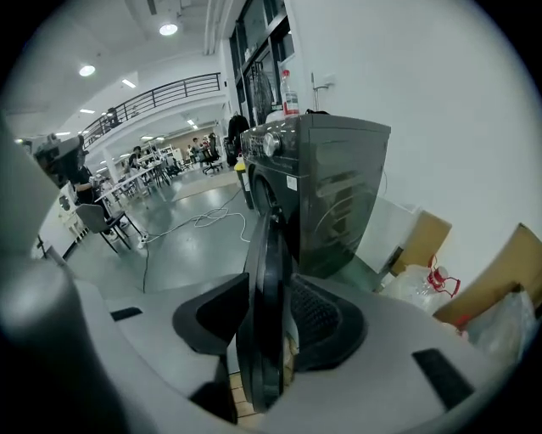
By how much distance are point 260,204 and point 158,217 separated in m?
1.98

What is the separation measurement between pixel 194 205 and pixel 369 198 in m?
2.22

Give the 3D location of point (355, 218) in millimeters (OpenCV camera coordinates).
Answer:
(370, 10, 500)

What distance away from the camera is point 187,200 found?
2.13 meters

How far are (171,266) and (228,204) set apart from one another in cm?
108.5

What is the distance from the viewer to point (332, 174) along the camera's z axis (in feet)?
1.03

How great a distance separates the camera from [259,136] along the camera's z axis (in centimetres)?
35.9

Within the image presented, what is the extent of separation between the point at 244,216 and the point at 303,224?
1.22 meters

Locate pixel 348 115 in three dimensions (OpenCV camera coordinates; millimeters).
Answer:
(545, -715, 670)

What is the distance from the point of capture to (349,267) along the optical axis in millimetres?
768

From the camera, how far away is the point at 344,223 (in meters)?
0.47

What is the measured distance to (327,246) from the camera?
0.50m

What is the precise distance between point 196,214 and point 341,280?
183.5cm

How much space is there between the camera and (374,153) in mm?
357

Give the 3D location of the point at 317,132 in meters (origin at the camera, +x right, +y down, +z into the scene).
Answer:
(0.101, -0.183, 0.237)

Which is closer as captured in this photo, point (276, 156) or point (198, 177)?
point (276, 156)

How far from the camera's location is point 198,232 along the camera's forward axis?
1.34 meters

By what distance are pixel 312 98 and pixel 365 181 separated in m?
0.97

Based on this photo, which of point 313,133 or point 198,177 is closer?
point 313,133

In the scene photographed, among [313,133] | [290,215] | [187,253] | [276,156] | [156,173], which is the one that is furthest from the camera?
[156,173]

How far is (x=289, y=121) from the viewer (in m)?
0.23

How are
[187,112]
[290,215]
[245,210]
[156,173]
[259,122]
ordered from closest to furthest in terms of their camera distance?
[290,215] → [245,210] → [259,122] → [156,173] → [187,112]
